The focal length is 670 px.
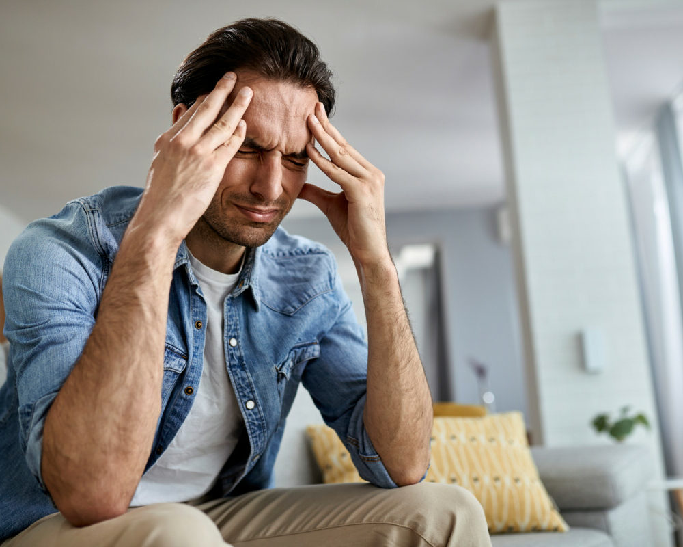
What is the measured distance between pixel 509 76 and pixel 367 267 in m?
2.58

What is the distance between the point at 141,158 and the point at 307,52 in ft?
16.0

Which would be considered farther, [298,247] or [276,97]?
[298,247]

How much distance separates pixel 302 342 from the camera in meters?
1.26

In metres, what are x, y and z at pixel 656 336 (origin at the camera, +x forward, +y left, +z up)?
(5.55, -2.61, -0.52)

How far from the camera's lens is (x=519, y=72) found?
11.2 ft

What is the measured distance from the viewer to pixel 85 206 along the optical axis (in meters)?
1.09

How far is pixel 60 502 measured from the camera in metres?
0.82

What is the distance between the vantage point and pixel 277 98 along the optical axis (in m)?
1.18

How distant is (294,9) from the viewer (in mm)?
3580

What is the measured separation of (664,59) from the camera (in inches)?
171

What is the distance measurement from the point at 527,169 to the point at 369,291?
7.85 feet

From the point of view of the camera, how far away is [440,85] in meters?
4.54

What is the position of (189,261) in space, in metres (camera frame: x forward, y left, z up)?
(1.19, 0.27, 0.02)

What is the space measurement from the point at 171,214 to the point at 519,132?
2.73 meters

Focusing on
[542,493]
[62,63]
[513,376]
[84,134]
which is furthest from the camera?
[513,376]

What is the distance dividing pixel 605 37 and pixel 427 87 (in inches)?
45.2

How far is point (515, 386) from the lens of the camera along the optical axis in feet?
25.4

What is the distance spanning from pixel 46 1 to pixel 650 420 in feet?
11.9

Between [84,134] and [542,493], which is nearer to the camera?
[542,493]

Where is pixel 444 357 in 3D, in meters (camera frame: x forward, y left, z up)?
(9.69, -1.49, -1.21)

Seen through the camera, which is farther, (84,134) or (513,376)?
(513,376)

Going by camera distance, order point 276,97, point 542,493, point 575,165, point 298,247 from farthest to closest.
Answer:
point 575,165 > point 542,493 > point 298,247 > point 276,97
